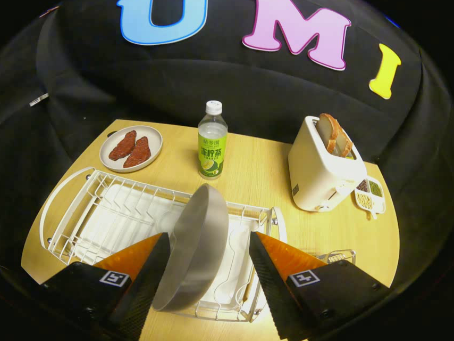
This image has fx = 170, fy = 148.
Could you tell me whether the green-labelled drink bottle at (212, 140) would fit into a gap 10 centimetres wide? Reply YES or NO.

YES

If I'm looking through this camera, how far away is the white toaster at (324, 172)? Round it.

The distance from the camera to the white toaster at (324, 172) is 27 centimetres.

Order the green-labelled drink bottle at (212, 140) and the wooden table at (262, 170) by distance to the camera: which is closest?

Comparing how far the green-labelled drink bottle at (212, 140) and the wooden table at (262, 170) are from the camera, the nearer is the green-labelled drink bottle.

